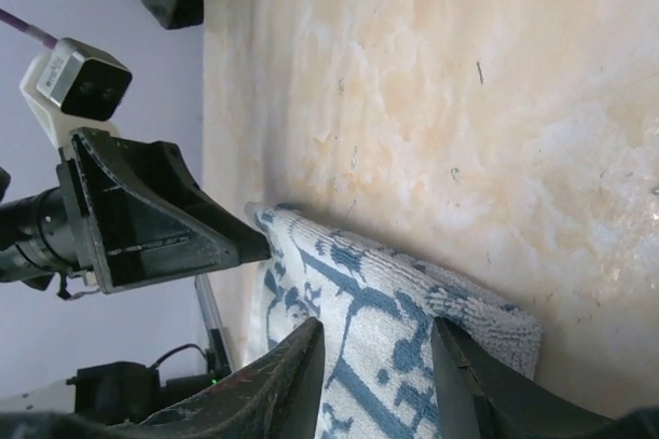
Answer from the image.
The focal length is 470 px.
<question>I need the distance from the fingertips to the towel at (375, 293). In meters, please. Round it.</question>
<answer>approximately 0.03 m</answer>
